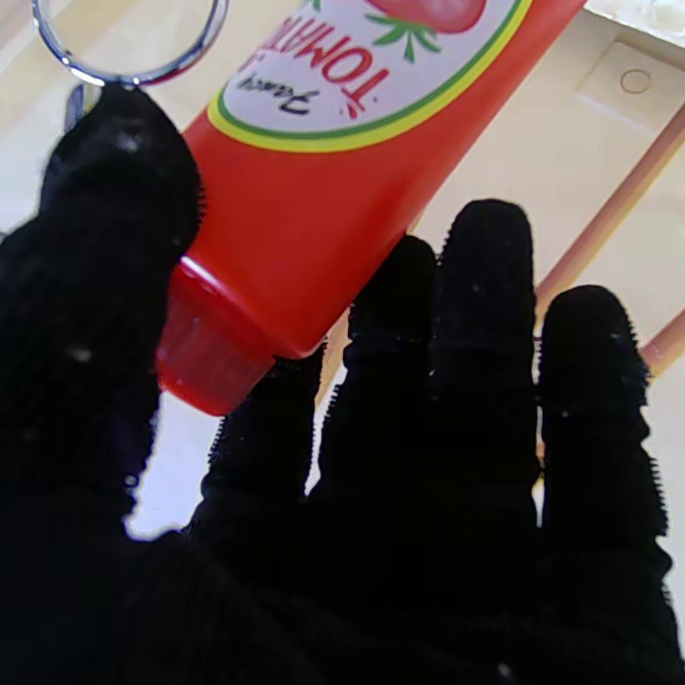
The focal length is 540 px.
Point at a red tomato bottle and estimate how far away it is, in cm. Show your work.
Position in the image: (342, 123)
Endpoints: (237, 72), (420, 213)
Span in the image = sqrt((420 - 237)^2 + (213 - 72)^2) = 231 px
Real span: about 5.1 cm
Distance = focal length * real span / span in the image = 540 * 5.1 / 231 = 11.9 cm
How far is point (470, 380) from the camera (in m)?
0.109
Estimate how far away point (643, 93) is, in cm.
26.1
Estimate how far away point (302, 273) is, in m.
0.105
